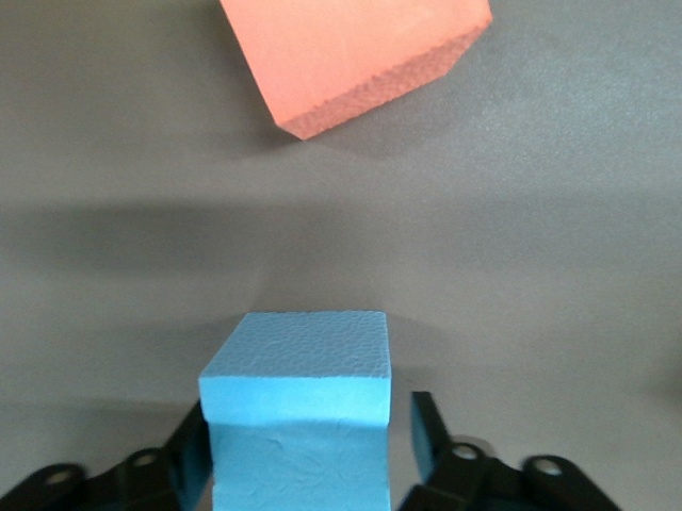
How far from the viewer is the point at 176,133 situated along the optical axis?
0.165 metres

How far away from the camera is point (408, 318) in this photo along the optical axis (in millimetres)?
177

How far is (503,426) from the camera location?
0.186m

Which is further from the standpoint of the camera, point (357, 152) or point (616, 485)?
point (616, 485)

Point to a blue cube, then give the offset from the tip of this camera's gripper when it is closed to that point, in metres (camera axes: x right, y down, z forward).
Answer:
[295, 409], offset (-0.003, -0.015, -0.043)

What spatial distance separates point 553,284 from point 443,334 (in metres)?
0.050

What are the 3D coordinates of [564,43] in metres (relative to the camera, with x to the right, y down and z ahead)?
(0.083, -0.080, 0.153)

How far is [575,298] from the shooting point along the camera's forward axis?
172 millimetres

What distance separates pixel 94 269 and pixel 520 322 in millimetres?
186

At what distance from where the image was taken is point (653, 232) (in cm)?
16.5

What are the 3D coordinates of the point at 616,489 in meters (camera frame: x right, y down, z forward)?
(0.126, 0.107, 0.189)

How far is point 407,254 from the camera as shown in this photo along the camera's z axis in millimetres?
171

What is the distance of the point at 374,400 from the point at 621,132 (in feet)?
0.457

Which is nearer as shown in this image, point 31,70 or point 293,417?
point 293,417

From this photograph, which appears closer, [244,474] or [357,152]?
[244,474]

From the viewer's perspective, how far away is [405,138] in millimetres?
163

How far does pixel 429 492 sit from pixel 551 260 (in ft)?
0.383

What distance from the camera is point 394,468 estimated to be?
0.193 meters
